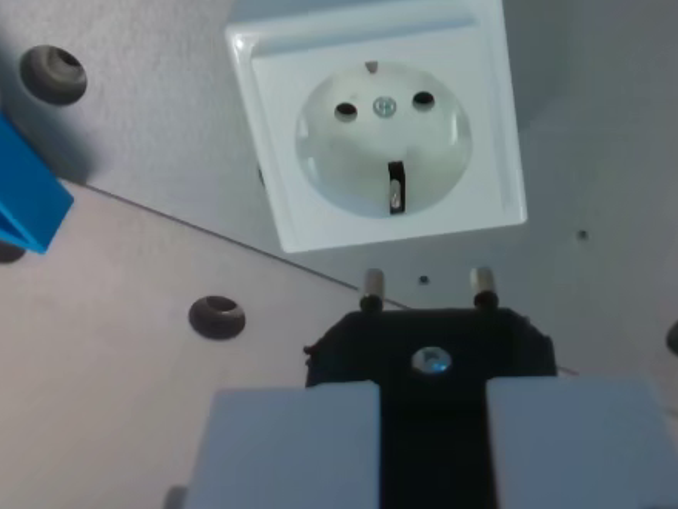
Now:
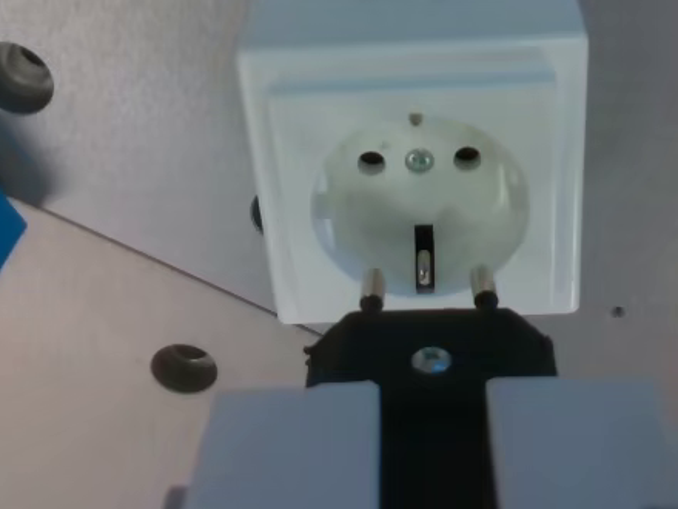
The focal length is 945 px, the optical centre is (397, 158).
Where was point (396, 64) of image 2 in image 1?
[351, 24]
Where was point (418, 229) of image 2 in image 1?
[390, 165]
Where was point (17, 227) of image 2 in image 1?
[66, 201]
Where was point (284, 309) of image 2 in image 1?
[285, 238]
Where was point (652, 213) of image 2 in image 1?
[600, 145]
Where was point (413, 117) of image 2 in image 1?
[369, 66]
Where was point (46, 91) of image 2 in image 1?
[81, 85]
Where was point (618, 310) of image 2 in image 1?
[582, 234]
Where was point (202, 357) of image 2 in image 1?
[232, 308]
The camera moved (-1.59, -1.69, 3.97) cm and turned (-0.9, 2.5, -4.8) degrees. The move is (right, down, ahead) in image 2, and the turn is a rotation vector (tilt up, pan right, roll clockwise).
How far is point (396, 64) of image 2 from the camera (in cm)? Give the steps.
Match in image 1: (351, 24)
Lens distortion: small
With the camera's turn undone = (351, 24) rotated by (0.9, -2.5, 4.8) degrees = (322, 3)
Shift in x = 322 − 396 = -74 px
Pixels from centre = 322 − 397 = -75 px
Depth = (focal length × move right − pixels from centre × move ahead) / shift = (945 × (-1.59) − (-75) × 3.97) / (-74) = (-1502.55 − (-297.75)) / (-74) = -1204.8 / (-74) = 16.3 cm
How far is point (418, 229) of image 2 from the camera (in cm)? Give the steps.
Match in image 1: (390, 165)
Lens distortion: small
With the camera's turn undone = (390, 165) rotated by (0.9, -2.5, 4.8) degrees = (349, 148)
Shift in y = 148 − 229 = -81 px
Pixels from centre = 148 − 158 = -10 px
Depth = (focal length × move down − pixels from centre × move ahead) / shift = (945 × (-1.69) − (-10) × 3.97) / (-81) = (-1597.05 − (-39.7)) / (-81) = -1557.35 / (-81) = 19.2 cm
